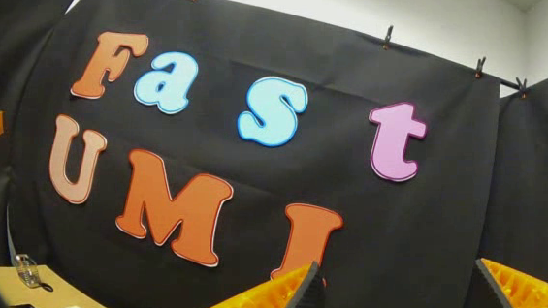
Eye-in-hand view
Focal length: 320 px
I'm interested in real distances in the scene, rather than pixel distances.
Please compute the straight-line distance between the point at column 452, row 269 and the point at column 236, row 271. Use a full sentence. Between the point at column 452, row 269 and the point at column 236, row 271, the distance is 57.8 centimetres.
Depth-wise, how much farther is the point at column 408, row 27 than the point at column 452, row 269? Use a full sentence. In this image, the point at column 408, row 27 is behind the point at column 452, row 269 by roughly 84.1 centimetres.
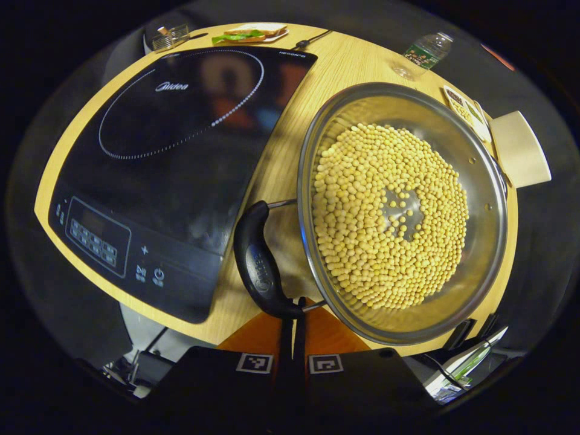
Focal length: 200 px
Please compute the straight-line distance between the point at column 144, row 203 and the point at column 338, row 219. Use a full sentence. Between the point at column 144, row 203 and the point at column 338, row 219, the distance is 16.7 centimetres.
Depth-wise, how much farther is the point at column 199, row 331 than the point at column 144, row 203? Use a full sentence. In this image, the point at column 199, row 331 is behind the point at column 144, row 203 by roughly 2.7 centimetres.
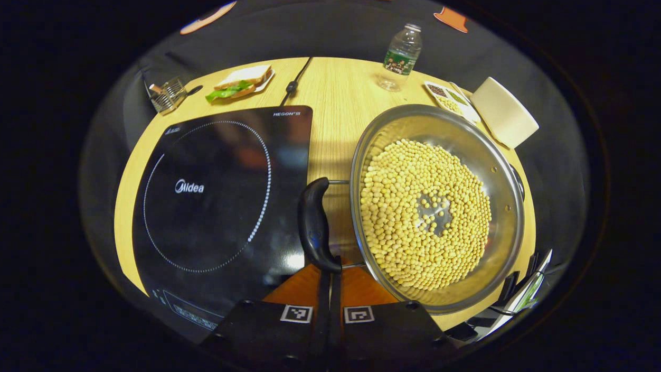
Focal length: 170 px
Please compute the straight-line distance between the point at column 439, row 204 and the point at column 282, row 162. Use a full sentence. Between the point at column 439, row 204 and the point at column 282, row 162, the distance is 20.5 centimetres.
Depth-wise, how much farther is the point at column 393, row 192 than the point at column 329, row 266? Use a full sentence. In this image, the point at column 393, row 192 is behind the point at column 329, row 266 by roughly 8.2 centimetres.
